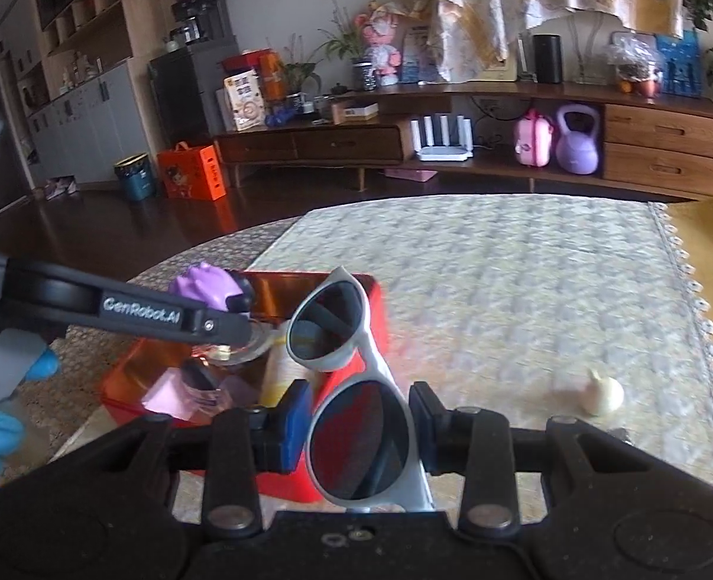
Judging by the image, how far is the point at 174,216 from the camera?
231.0 cm

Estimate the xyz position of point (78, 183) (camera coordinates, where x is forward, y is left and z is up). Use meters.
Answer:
(3.548, 2.679, 1.015)

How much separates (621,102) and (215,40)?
7.024ft

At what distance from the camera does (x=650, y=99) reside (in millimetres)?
1257

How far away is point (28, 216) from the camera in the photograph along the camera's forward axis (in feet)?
11.222

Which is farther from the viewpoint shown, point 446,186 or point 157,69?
point 157,69

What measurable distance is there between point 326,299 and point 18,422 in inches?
5.94

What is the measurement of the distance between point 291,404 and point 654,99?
5.741ft

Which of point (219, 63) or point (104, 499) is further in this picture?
point (219, 63)

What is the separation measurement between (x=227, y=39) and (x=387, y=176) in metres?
1.307

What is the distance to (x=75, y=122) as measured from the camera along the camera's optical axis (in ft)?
10.115

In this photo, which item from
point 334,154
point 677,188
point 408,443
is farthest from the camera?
point 334,154

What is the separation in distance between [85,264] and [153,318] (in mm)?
2357

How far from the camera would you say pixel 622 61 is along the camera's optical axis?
1245 mm

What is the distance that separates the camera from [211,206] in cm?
230.9

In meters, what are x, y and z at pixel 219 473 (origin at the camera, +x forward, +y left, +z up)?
(0.068, 0.023, -0.031)

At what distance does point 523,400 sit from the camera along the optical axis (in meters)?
0.306

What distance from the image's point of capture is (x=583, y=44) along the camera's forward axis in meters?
1.472

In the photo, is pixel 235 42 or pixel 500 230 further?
pixel 235 42

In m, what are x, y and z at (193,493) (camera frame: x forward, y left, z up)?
(0.278, 0.117, -0.146)

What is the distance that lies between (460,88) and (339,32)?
2.499 feet

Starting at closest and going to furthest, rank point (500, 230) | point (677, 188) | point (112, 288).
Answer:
1. point (112, 288)
2. point (500, 230)
3. point (677, 188)

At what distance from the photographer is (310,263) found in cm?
54.3
